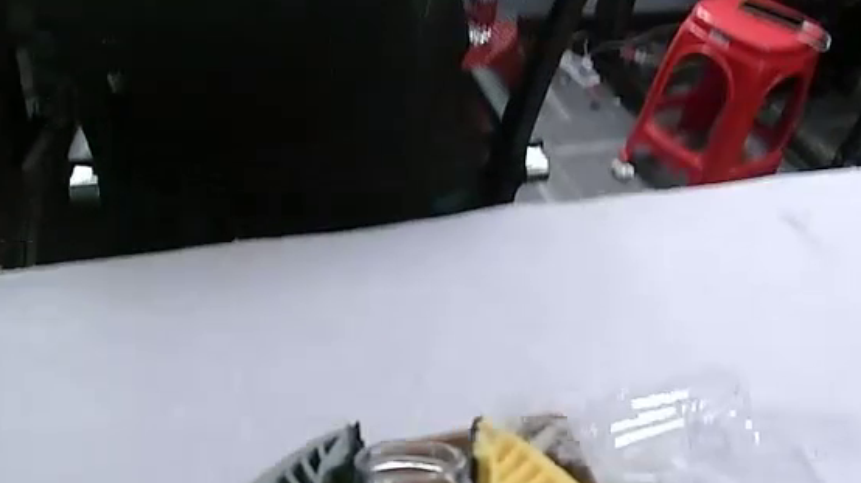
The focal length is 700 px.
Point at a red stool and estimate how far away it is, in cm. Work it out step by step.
Position in the image: (763, 47)
Endpoints: (659, 71), (790, 132)
Apparent size = sqrt((790 - 659)**2 + (132 - 71)**2) = 145 px
Actual size ~ 38.7 cm
Distance = focal length * actual size / apparent size = 700 * 38.7 / 145 = 186.8 cm
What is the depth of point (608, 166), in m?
2.042
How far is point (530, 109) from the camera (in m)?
0.734
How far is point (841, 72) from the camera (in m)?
2.477
